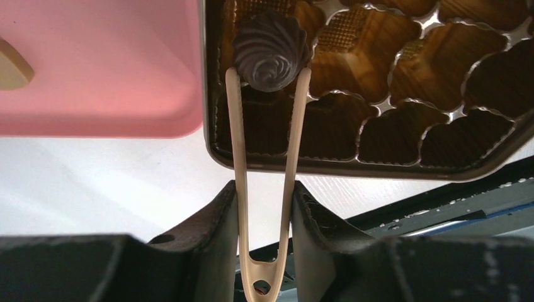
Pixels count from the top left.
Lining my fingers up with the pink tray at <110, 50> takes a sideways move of 93 millimeters to the left.
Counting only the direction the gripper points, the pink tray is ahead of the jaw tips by 68 millimeters.
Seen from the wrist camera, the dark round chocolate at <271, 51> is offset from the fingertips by 3 millimeters to the right.
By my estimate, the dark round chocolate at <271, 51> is 104 millimeters from the camera.
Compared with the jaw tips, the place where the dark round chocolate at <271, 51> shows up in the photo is higher.
